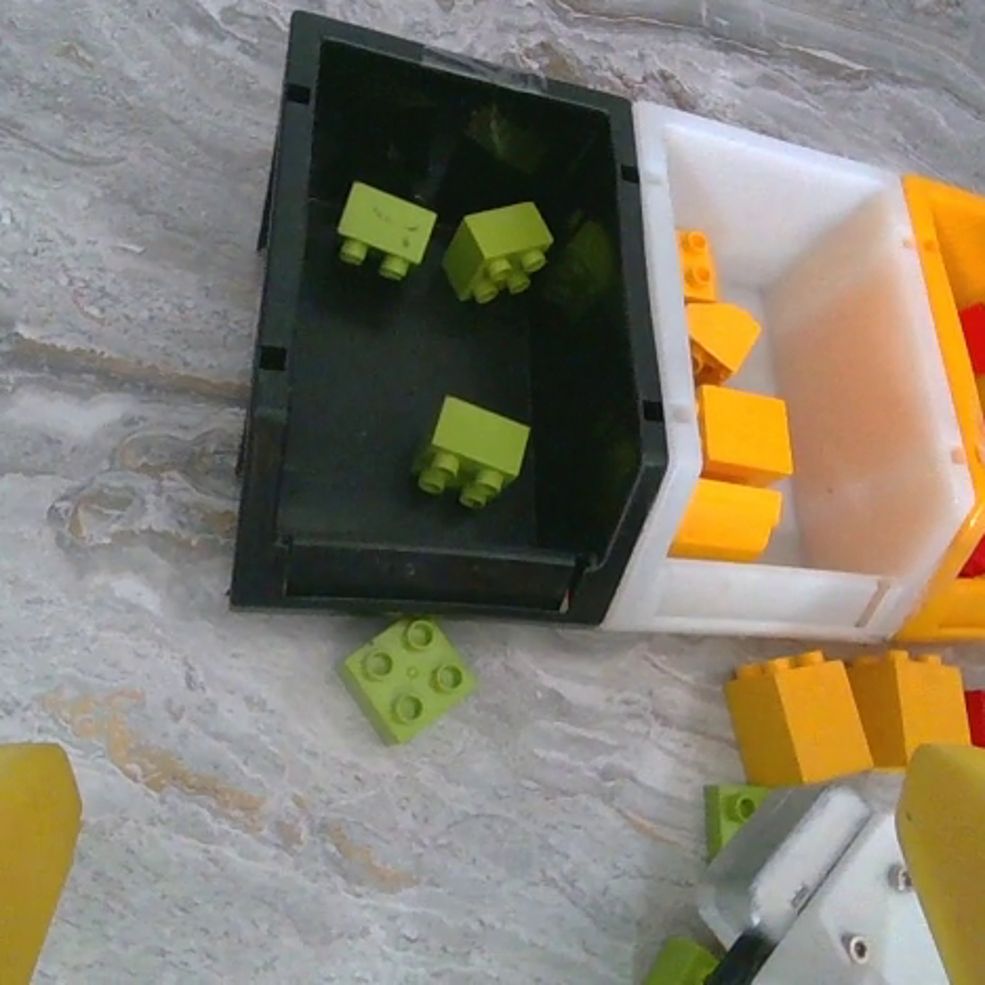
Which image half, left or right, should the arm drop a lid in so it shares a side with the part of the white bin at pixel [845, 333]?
right
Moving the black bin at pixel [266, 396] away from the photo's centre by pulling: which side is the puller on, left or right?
left
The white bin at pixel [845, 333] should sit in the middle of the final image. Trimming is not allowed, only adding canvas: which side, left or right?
right
